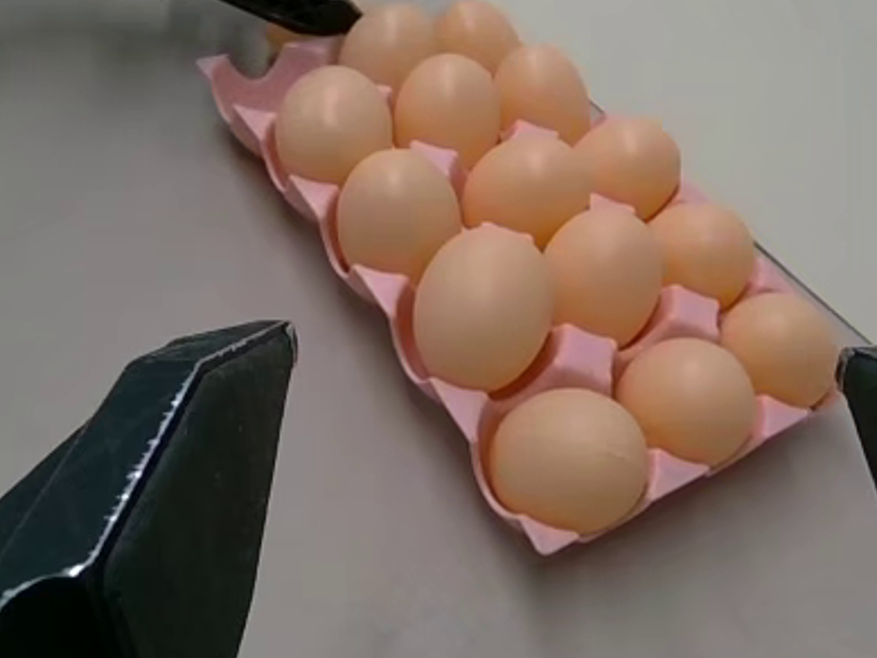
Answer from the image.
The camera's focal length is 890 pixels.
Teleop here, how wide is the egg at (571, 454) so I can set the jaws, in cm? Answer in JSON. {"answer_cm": 4.3}
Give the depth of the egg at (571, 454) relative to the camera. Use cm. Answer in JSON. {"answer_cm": 23.7}
